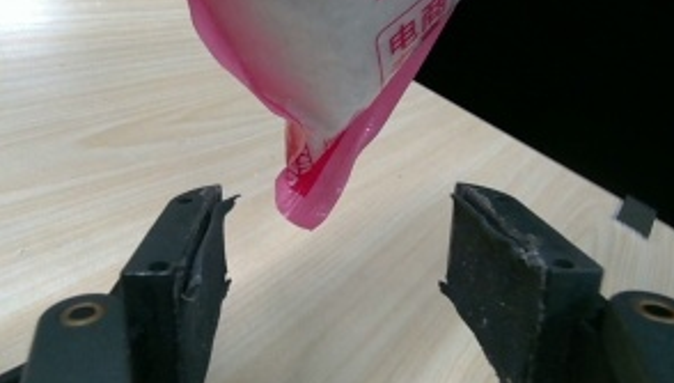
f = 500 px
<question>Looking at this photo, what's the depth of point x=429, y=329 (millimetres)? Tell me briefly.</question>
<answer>The z-distance from the camera to point x=429, y=329 is 192 mm.</answer>
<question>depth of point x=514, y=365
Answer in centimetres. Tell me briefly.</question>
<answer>Seen from the camera, point x=514, y=365 lies at a depth of 8.4 cm.</answer>
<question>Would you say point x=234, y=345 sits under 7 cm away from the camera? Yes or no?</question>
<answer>no</answer>
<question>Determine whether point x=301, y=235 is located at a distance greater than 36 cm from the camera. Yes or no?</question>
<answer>no</answer>
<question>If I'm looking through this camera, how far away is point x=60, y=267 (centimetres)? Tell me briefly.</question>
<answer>The depth of point x=60, y=267 is 15.4 cm.</answer>
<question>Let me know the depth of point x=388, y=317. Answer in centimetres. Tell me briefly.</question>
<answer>From where the picture was taken, point x=388, y=317 is about 18.9 cm away.</answer>
